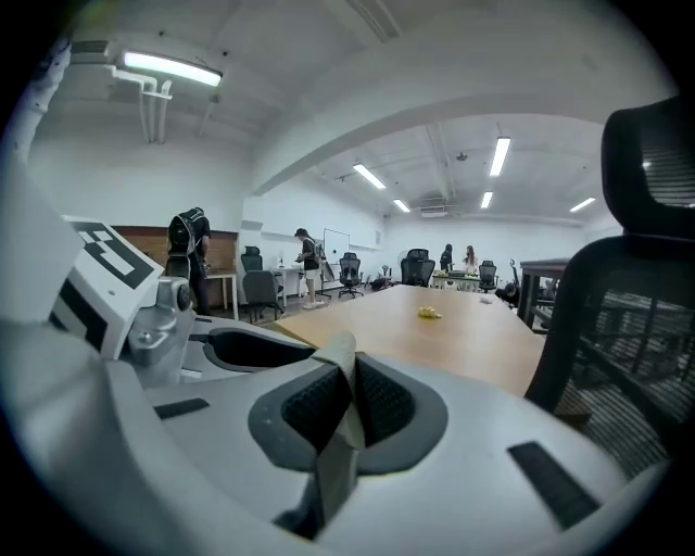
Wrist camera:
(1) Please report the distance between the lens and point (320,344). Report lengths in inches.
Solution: 15.9
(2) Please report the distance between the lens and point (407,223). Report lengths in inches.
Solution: 238.6
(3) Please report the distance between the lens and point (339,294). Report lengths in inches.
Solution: 180.2
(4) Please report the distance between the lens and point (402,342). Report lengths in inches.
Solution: 16.6
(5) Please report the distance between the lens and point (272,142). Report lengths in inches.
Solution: 83.3
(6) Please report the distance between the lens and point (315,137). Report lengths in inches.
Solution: 59.8
